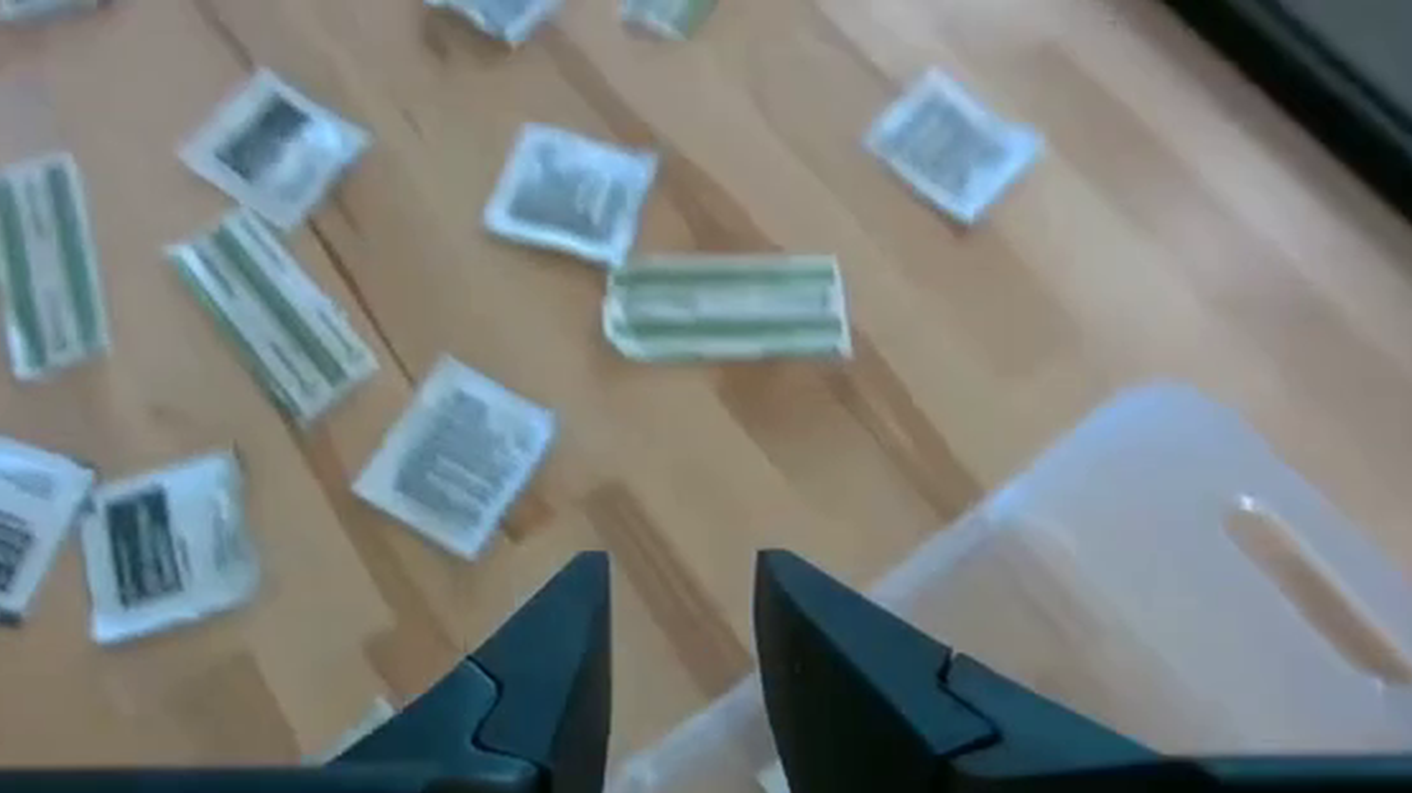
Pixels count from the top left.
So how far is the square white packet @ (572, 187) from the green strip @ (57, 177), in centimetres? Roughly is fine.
20
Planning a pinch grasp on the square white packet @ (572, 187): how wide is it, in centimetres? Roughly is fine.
6
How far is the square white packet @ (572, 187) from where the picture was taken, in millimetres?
319
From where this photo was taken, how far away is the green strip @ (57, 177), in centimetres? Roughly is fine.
32
